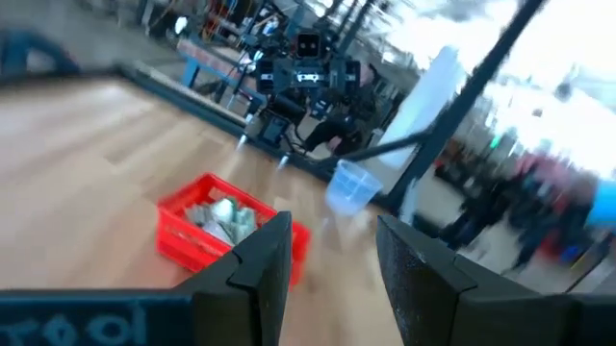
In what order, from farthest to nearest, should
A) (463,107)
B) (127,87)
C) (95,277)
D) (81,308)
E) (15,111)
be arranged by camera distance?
1. (463,107)
2. (127,87)
3. (15,111)
4. (95,277)
5. (81,308)

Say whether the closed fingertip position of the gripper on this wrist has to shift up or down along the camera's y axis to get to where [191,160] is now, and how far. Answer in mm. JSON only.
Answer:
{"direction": "up", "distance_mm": 43}

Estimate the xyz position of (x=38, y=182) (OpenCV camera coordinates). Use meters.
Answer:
(-0.273, 0.006, 0.310)

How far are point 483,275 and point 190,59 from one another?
207.7 cm

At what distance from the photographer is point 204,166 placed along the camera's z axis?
515 mm

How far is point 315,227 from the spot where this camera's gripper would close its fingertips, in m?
0.425

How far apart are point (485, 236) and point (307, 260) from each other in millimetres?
694

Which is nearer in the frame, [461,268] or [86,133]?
[461,268]

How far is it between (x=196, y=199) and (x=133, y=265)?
0.110m

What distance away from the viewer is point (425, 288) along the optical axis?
0.071 metres

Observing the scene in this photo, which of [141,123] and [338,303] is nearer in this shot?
[338,303]

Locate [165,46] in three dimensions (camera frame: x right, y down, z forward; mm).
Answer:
(-1680, -1497, 3582)

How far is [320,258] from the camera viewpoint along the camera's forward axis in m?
0.454

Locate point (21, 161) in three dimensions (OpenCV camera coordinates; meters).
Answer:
(-0.301, -0.014, 0.321)

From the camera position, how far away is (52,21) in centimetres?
251.8

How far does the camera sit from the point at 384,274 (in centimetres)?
9.7

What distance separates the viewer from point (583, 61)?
6.933 feet

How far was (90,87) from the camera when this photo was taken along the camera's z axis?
1.797 ft

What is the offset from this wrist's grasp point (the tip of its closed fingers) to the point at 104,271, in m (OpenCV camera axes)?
(-0.186, 0.063, 0.155)

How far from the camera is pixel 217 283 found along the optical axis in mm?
60

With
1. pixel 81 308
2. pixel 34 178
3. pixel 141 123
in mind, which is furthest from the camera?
pixel 141 123

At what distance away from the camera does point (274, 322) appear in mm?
80

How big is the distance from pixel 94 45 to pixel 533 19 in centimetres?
295.1

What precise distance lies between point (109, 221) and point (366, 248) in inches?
15.65

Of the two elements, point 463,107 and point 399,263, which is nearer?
point 399,263

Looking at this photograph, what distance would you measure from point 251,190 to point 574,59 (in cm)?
262.7

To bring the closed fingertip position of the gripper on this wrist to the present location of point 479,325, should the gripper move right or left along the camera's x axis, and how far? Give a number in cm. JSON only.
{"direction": "right", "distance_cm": 1.9}
